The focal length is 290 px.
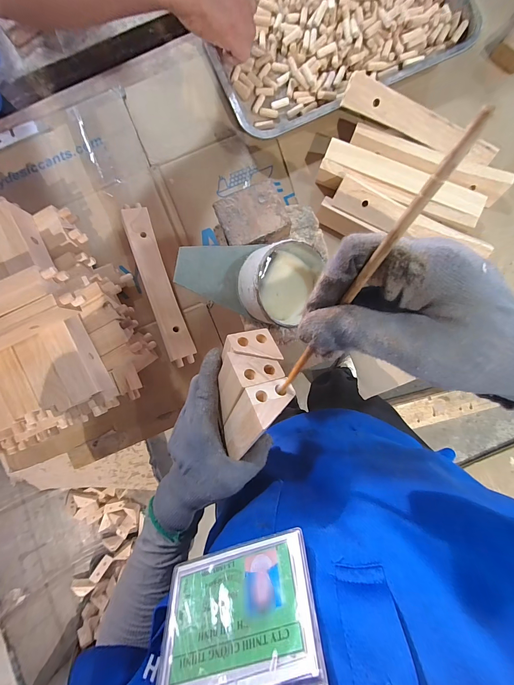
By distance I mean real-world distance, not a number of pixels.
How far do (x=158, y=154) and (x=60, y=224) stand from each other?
21.3 centimetres

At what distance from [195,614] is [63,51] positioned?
2.537 ft

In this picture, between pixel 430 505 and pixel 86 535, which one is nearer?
pixel 430 505

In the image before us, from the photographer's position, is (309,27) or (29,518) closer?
(309,27)

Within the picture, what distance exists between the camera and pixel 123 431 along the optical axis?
1.562 feet

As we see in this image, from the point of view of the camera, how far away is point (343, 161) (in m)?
0.432

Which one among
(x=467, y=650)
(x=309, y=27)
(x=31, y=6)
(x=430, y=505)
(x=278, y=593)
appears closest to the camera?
(x=467, y=650)

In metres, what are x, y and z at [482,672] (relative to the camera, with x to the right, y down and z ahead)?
(0.104, 0.152, 0.131)

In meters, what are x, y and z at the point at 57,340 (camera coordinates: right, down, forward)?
(-0.231, -0.003, 0.332)

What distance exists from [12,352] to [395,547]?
424 mm

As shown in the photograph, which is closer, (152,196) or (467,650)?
(467,650)

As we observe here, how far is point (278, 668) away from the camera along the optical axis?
0.478 ft

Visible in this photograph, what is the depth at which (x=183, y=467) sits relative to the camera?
0.262 m

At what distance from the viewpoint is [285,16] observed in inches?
18.04

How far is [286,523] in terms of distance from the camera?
211 millimetres

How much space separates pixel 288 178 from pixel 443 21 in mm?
333

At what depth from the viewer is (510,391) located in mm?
134

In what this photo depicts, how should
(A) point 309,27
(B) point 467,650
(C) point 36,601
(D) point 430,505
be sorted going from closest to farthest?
(B) point 467,650 → (D) point 430,505 → (A) point 309,27 → (C) point 36,601

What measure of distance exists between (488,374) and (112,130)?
0.615 meters

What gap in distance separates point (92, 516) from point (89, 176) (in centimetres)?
113.3

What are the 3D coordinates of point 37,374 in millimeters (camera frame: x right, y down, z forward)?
(-258, 37, 336)

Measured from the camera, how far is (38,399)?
1.097 ft

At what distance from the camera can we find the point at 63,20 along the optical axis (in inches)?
11.76
